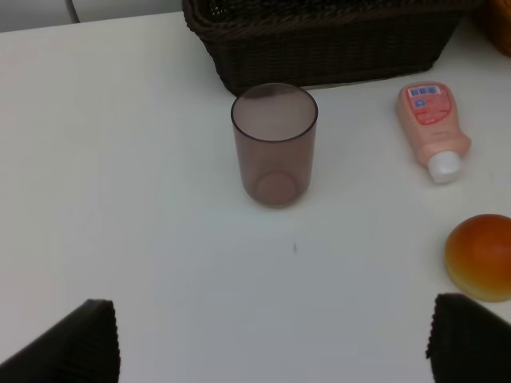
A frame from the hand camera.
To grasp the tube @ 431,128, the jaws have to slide right.
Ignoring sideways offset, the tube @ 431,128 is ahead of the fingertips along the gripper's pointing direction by 328 mm.
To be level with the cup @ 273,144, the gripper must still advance 241 mm.
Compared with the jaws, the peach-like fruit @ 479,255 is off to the right.
